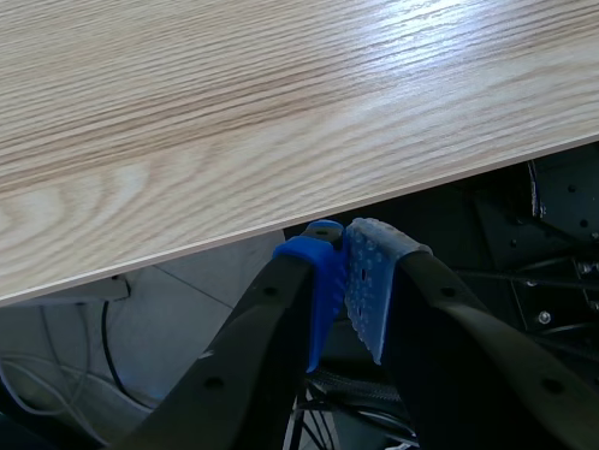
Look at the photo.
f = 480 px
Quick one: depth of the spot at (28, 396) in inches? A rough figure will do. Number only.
35
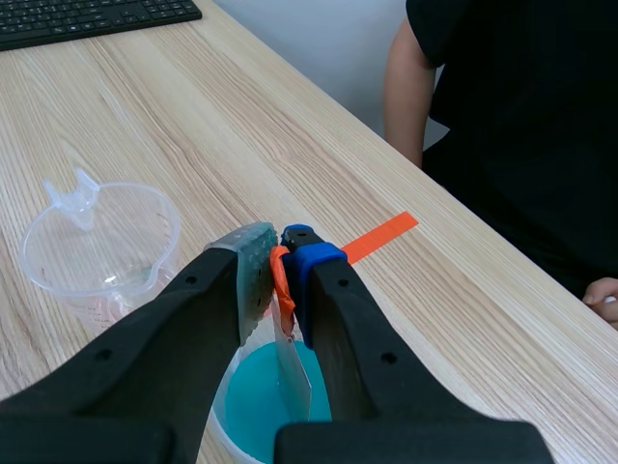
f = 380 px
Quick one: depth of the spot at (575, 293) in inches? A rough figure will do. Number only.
21
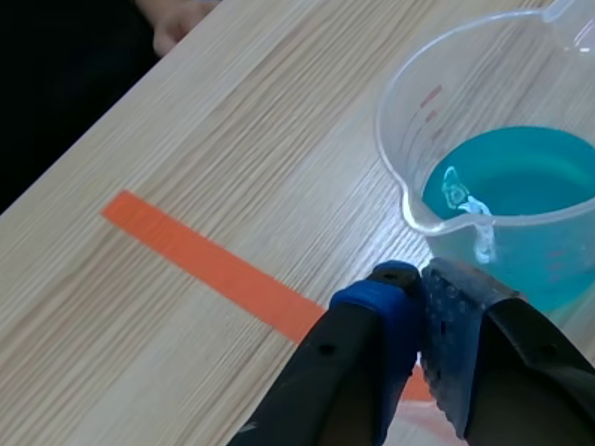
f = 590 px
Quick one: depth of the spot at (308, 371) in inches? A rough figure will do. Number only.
3
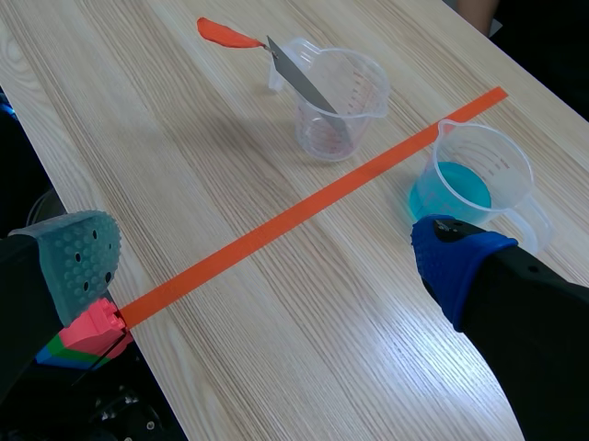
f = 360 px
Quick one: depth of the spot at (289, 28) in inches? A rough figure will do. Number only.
19
